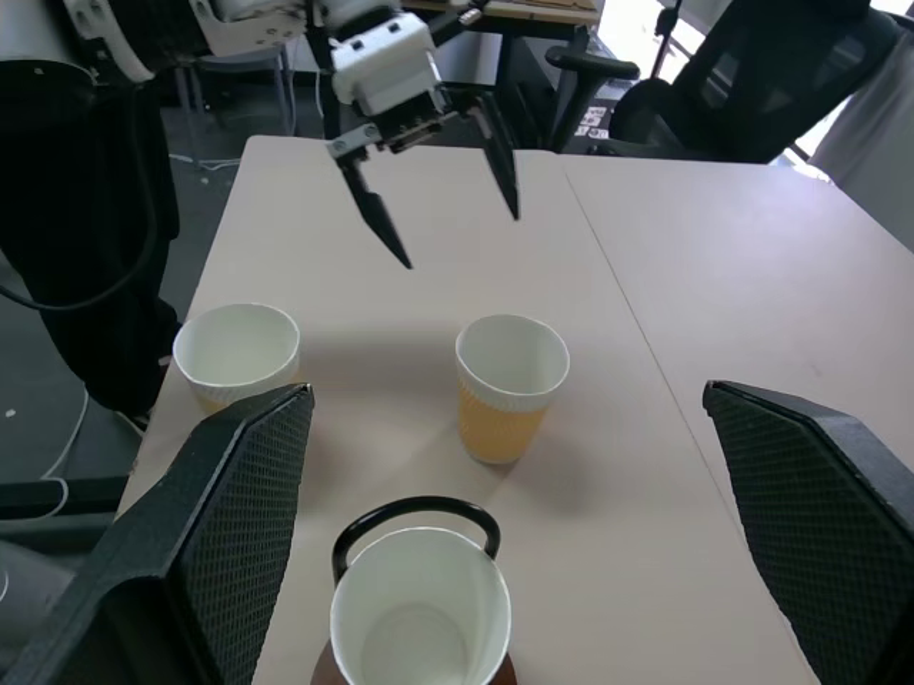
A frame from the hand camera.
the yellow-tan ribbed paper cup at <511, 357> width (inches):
2.5
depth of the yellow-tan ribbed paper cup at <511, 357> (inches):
15.3
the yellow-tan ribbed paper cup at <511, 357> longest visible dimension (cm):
9.7
